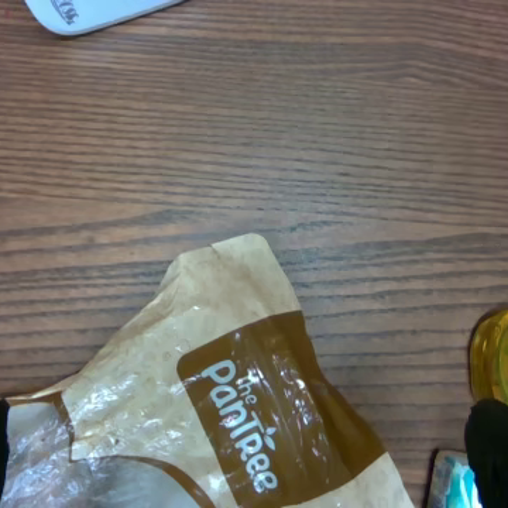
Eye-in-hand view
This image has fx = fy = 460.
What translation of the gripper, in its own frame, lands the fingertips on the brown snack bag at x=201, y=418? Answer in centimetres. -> Left 1.9 cm, then down 6.2 cm, then forward 6.3 cm
